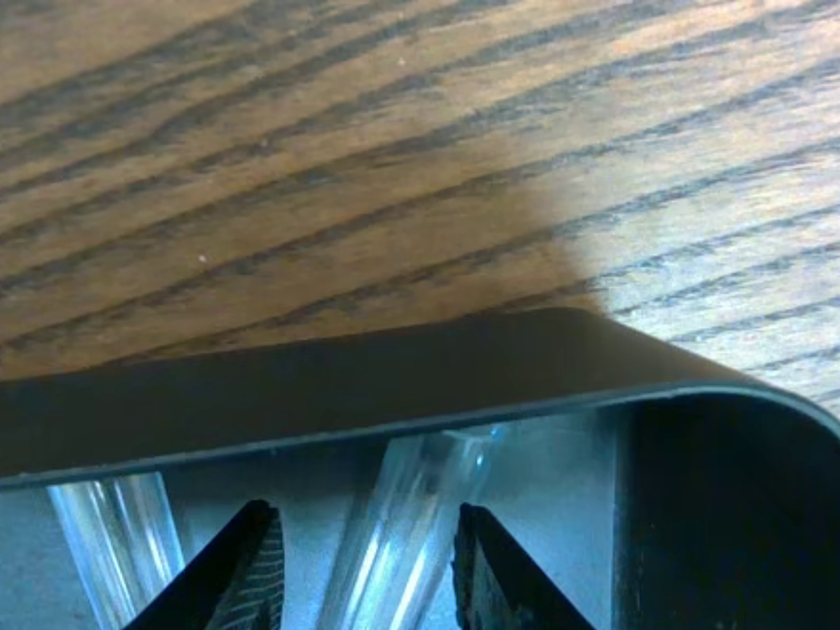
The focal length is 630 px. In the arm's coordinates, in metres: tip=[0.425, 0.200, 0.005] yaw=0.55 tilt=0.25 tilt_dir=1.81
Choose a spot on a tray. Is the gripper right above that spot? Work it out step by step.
Tray: pixel (329, 390)
Spot straight below the gripper: (370, 485)
Offset right in the picture ≈ -0.004 m
Offset up in the picture ≈ 0.032 m
Picture right, in the arm's axes = (cos(yaw), sin(yaw)) = (cos(0.55), sin(0.55)) = (0.853, 0.523)
Picture up, in the arm's axes = (-sin(yaw), cos(yaw)) = (-0.523, 0.853)
Move = offset right × picture right + offset up × picture up = -0.004 × (0.853, 0.523) + 0.032 × (-0.523, 0.853) = (-0.020, 0.025) m
New position = tip + move = (0.425, 0.200) + (-0.020, 0.025) = (0.405, 0.225) m
Length of the move = √((-0.020)² + 0.025²) = 0.032 m
Lined up (within 0.02 m)? 0.032 ≥ 0.02, so no
